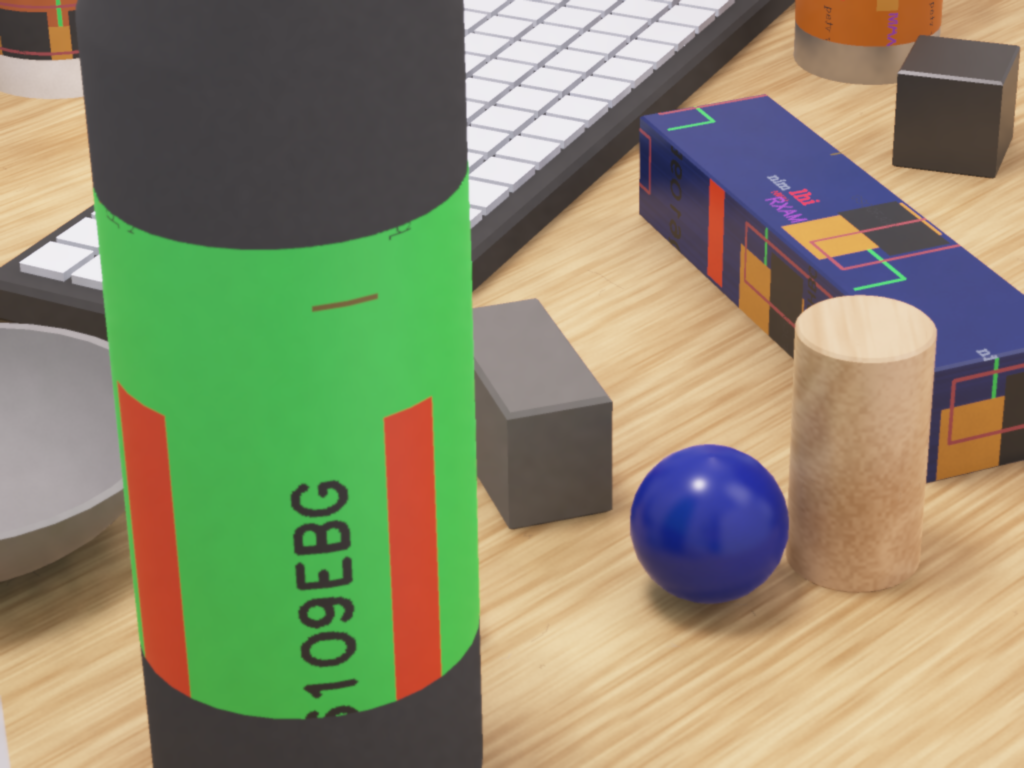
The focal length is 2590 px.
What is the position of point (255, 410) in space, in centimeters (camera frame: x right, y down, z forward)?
(-5.0, 0.5, 50.9)

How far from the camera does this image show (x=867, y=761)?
1.951ft

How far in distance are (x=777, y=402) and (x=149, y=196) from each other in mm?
289

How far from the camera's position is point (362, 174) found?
49.0cm

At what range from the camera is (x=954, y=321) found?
0.706 meters

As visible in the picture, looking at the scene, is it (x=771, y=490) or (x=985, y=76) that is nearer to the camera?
(x=771, y=490)

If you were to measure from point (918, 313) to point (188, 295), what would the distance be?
0.709 ft

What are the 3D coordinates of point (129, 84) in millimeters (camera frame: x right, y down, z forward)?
(-72, -56, 485)

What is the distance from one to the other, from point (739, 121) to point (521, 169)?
0.073 meters

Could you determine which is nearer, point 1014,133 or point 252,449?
point 252,449

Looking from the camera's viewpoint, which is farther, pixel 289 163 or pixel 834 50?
pixel 834 50

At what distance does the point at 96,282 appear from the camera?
2.550ft

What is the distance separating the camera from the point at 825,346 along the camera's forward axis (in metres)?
0.627

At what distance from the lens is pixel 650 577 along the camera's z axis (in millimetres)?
645

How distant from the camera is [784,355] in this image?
0.765 m

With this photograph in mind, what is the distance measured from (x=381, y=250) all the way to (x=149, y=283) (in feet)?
0.152

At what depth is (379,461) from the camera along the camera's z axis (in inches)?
20.50

